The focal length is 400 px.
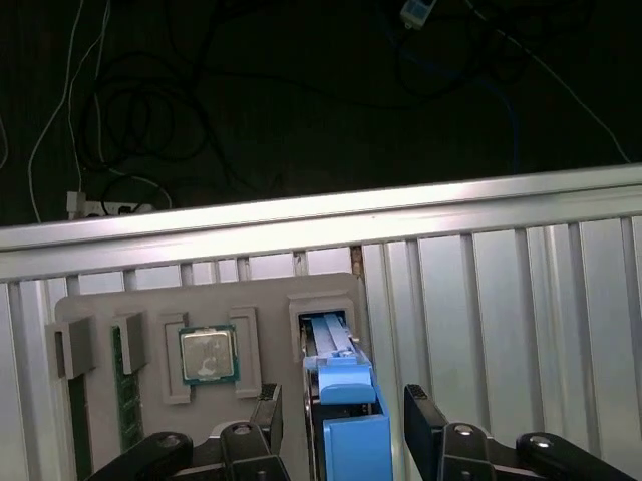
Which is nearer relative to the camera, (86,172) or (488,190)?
(488,190)

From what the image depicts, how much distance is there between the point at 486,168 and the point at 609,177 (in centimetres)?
91.0

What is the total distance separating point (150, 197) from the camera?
1.103 m

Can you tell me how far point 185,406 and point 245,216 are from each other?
13.6cm

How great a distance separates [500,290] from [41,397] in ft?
1.092

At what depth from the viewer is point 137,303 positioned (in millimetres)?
267

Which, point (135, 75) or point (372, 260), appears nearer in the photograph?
point (372, 260)

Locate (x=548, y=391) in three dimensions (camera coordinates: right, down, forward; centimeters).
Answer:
(16.6, 10.6, 28.6)

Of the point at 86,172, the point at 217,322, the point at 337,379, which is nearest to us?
the point at 337,379

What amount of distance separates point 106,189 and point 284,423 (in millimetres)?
1049

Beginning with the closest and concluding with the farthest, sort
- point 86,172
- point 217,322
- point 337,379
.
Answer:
point 337,379 < point 217,322 < point 86,172

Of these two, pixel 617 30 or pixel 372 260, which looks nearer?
pixel 372 260

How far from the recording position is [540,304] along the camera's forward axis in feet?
0.938

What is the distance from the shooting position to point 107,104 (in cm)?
110.5

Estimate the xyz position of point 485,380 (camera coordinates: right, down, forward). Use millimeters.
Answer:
(118, 97, 285)

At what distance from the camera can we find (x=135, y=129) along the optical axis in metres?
1.104

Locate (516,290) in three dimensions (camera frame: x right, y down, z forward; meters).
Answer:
(0.141, 0.032, 0.285)

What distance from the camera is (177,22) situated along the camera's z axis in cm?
110.0

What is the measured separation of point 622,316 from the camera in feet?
0.945

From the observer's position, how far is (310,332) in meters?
0.218

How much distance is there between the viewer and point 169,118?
110.4cm

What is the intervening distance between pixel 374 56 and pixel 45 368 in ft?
3.623

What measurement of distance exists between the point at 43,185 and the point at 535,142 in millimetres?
1408
